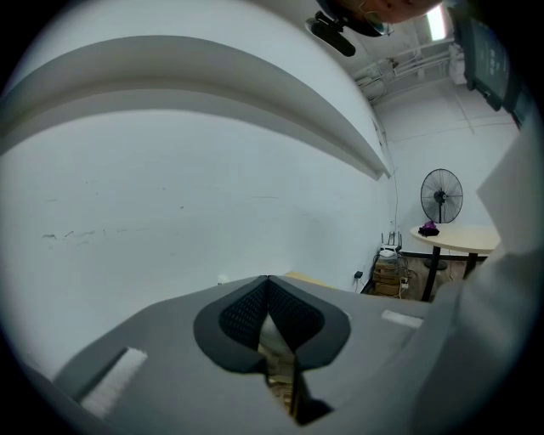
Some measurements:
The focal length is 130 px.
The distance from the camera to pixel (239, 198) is 392 millimeters.
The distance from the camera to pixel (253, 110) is 422 millimeters.
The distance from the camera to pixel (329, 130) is 680 millimeters.
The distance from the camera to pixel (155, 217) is 258 millimeters.
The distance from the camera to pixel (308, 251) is 571 millimeters.
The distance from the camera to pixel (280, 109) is 498 millimeters.
